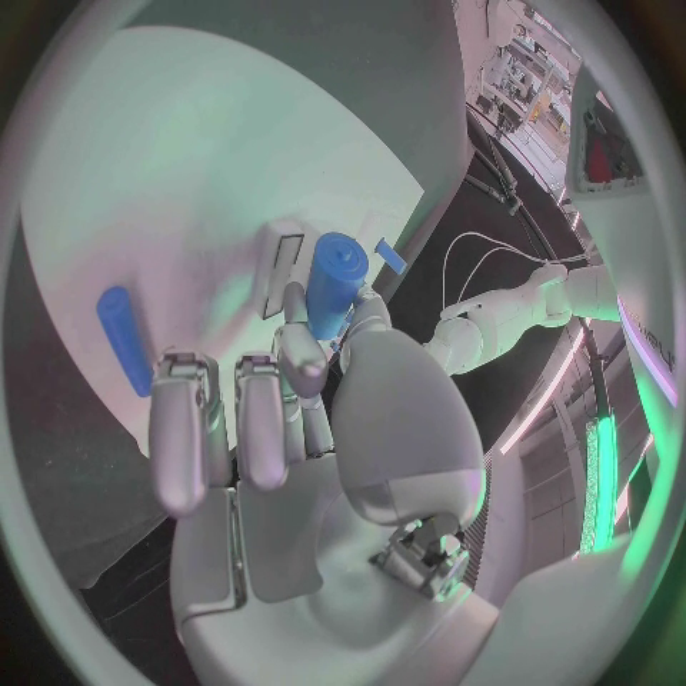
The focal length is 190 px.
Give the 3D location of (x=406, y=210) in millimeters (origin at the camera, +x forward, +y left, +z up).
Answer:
(257, -107, 160)

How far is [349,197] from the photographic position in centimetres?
14.0

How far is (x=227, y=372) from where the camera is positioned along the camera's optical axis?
0.15 metres

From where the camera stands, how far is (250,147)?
63 mm

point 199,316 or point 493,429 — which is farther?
point 493,429

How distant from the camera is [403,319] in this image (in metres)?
0.77

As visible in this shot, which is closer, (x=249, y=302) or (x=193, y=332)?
(x=193, y=332)

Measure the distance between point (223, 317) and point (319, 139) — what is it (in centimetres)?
10.6

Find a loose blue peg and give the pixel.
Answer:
(122,339)

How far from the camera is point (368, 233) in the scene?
20.4cm

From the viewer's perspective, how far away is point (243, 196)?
77mm

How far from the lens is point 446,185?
0.35m

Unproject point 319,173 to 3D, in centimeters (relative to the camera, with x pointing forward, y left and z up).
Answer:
(10.3, 1.0, 8.4)

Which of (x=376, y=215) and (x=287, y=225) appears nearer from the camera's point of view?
(x=287, y=225)

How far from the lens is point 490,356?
0.31 m

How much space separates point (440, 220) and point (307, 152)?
0.69m

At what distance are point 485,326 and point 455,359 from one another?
0.277ft

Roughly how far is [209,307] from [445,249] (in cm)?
74.6
